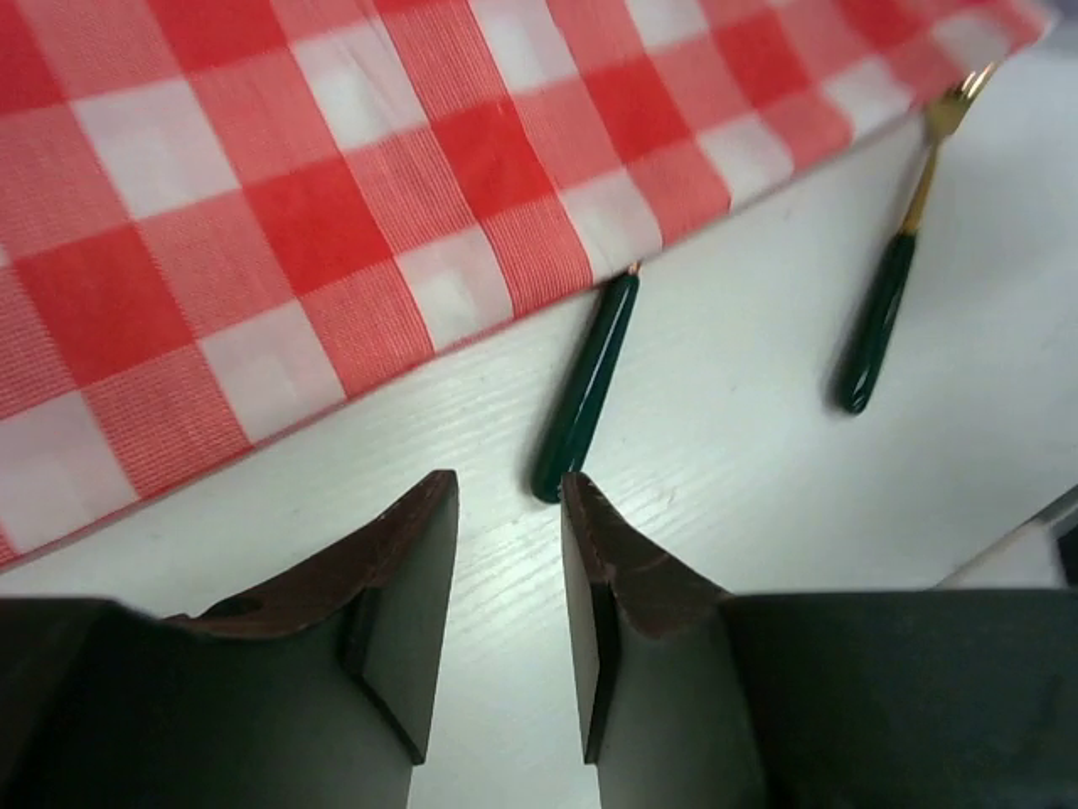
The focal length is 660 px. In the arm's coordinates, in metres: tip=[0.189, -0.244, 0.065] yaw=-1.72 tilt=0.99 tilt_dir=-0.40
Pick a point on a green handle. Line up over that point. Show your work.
Green handle: at (587, 388)
Spot straight below the gripper: (456, 476)
Gap right in the picture ≈ 0.041 m
Gap up in the picture ≈ 0.027 m
Picture right, in the arm's axes = (cos(yaw), sin(yaw)) = (cos(-1.72), sin(-1.72)) = (-0.149, -0.989)
Picture up, in the arm's axes = (-sin(yaw), cos(yaw)) = (0.989, -0.149)
Move = gap right · picture right + gap up · picture up = 0.041 · (-0.149, -0.989) + 0.027 · (0.989, -0.149) = (0.021, -0.045) m
Goal = tip + move = (0.189, -0.244) + (0.021, -0.045) = (0.210, -0.289) m
Length of the move = √(0.021² + (-0.045)²) = 0.050 m
Lined up before moving (within 0.02 m)? 0.050 ≥ 0.02, so no
